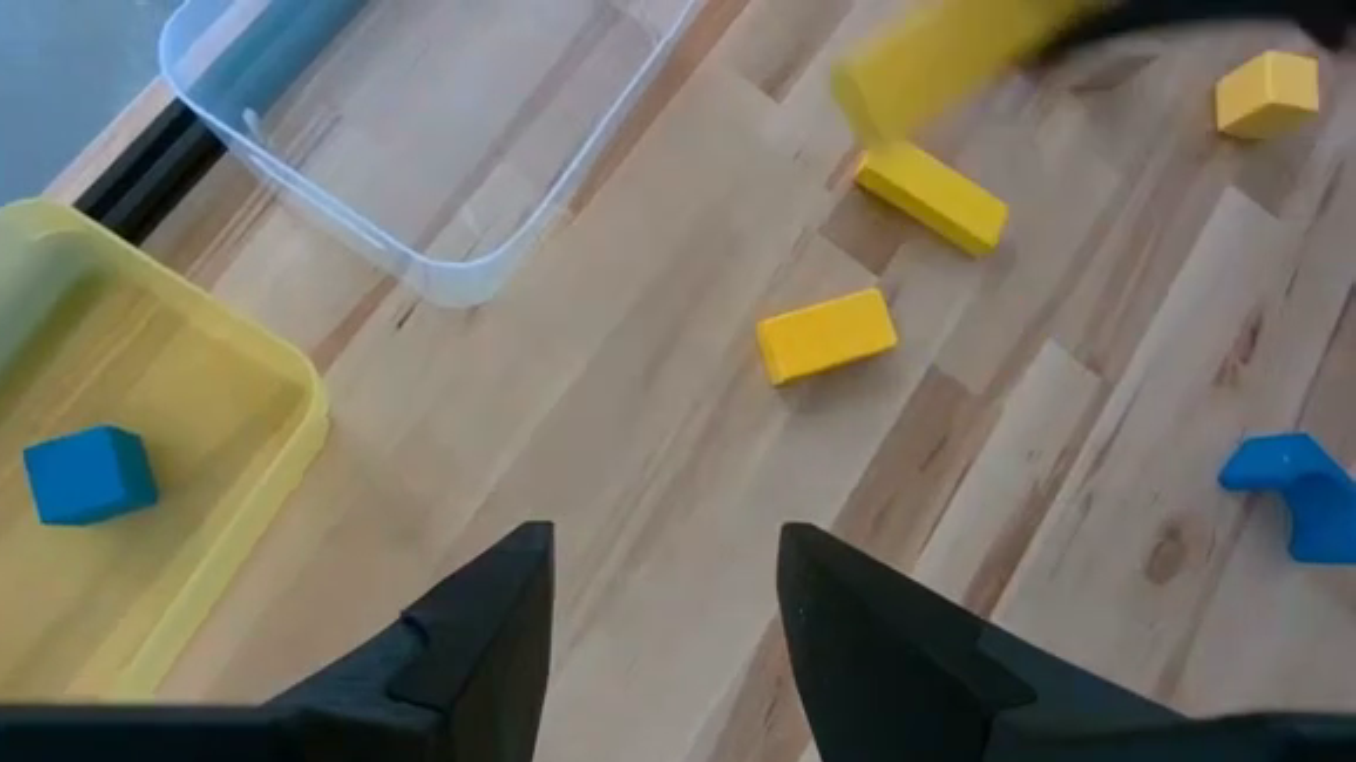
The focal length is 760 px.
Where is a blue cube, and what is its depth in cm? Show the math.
Location: (92, 481)
Edges: (77, 434), (102, 520)
Span in the image = sqrt((102 - 77)**2 + (520 - 434)**2) = 90 px
Physical span ~ 3.3 cm
Depth = focal length * physical span / span in the image = 760 * 3.3 / 90 = 27.9 cm
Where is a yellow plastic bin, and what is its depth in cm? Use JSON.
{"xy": [55, 341], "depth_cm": 30.4}
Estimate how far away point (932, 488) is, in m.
0.356
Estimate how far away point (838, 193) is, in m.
0.371
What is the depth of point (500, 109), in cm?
35.1
